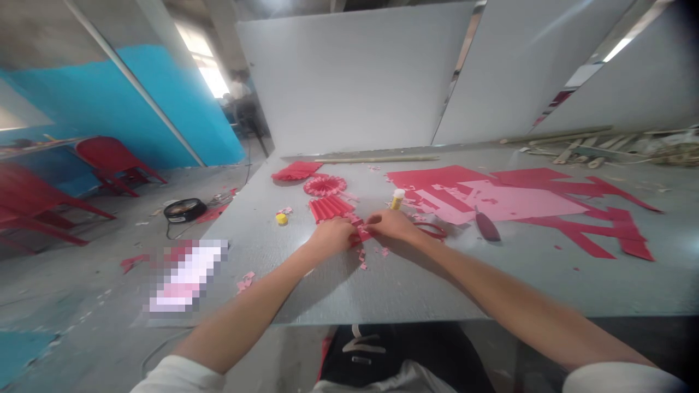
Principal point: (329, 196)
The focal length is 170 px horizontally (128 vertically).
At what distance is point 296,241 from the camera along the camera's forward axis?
416 millimetres

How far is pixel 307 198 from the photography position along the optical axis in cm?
56.4

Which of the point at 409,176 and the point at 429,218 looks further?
the point at 409,176

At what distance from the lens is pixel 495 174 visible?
628 millimetres

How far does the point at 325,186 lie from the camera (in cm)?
60.5

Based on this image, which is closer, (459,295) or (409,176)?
(459,295)

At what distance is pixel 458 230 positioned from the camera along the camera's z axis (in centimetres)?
40.4

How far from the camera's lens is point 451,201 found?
1.638 ft

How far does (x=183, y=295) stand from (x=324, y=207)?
396mm

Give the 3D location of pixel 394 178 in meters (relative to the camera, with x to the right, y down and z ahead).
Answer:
(0.240, -0.087, 0.643)

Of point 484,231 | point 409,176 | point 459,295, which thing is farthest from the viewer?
point 409,176

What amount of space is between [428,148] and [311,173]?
2.172ft

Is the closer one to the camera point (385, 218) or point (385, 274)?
point (385, 274)

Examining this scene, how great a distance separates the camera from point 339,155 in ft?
2.950

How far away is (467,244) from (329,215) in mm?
317

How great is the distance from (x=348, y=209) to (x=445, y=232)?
239 millimetres

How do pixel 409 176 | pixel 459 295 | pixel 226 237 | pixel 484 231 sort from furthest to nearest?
pixel 409 176 → pixel 226 237 → pixel 484 231 → pixel 459 295

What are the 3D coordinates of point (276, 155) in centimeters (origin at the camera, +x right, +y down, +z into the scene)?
(-30.5, -30.7, 98.5)

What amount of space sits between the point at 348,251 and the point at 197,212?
81.22 inches

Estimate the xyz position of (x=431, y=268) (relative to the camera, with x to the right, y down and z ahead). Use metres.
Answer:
(0.190, 0.179, 0.325)

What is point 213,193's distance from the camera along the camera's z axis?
2.309 meters

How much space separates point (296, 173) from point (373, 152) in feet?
1.475

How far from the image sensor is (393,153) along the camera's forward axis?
34.08 inches
